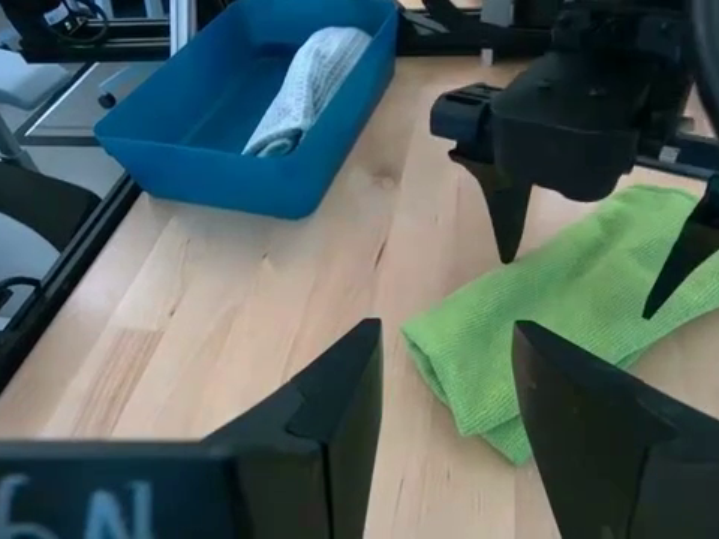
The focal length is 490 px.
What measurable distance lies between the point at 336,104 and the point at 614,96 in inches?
9.72

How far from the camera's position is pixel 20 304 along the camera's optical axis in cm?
36.0

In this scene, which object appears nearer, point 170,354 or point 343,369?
point 343,369

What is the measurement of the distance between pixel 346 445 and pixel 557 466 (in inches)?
1.42

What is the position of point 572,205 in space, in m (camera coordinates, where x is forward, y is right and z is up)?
(0.358, 0.162, 0.048)

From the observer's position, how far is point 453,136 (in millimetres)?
264

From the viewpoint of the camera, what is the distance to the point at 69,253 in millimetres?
394

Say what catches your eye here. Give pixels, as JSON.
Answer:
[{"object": "towel", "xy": [574, 337]}]

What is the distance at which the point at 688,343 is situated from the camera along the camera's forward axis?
27.5cm

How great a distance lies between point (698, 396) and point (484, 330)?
0.400ft

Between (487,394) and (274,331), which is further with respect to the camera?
(274,331)

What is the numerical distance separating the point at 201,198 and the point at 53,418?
7.45 inches

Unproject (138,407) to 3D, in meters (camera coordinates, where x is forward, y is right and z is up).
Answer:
(0.305, -0.134, -0.084)

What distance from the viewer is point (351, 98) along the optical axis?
41.2 centimetres

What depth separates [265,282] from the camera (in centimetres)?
35.5

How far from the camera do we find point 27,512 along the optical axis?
4.0 cm

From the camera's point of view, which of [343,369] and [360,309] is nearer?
[343,369]

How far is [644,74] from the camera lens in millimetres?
180
